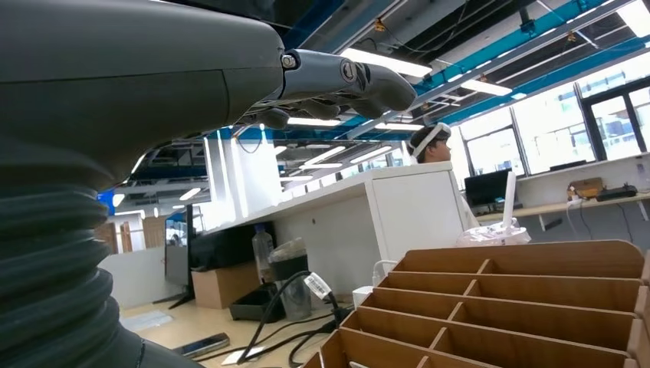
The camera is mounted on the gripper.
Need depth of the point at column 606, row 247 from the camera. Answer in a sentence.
Seen from the camera, the point at column 606, row 247 lies at a depth of 20.6 centimeters.
